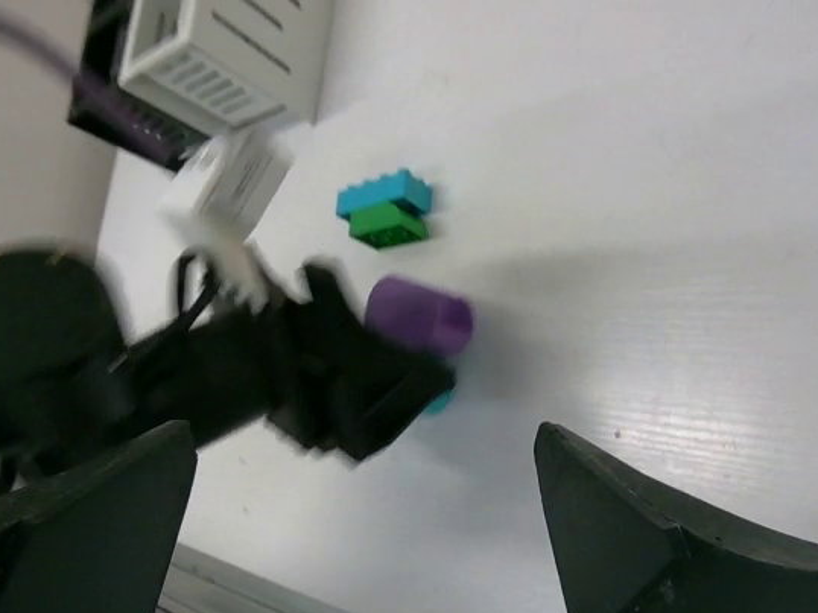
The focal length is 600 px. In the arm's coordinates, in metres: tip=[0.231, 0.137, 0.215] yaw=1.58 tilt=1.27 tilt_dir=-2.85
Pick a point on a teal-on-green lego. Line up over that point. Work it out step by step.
Teal-on-green lego: pixel (400, 189)
Where the gripper would land: (645, 488)
Offset right in the picture ≈ -0.121 m
Offset up in the picture ≈ 0.198 m
Picture right, in the arm's axes = (cos(yaw), sin(yaw)) = (cos(1.58), sin(1.58)) = (-0.009, 1.000)
Picture up, in the arm's axes = (-sin(yaw), cos(yaw)) = (-1.000, -0.009)
Move = offset right × picture right + offset up × picture up = -0.121 × (-0.009, 1.000) + 0.198 × (-1.000, -0.009) = (-0.197, -0.123) m
Target = tip + move = (0.231, 0.137) + (-0.197, -0.123) = (0.034, 0.014) m
Length of the move = √((-0.197)² + (-0.123)²) = 0.232 m
Lined up before moving (within 0.02 m)? 0.232 ≥ 0.02, so no
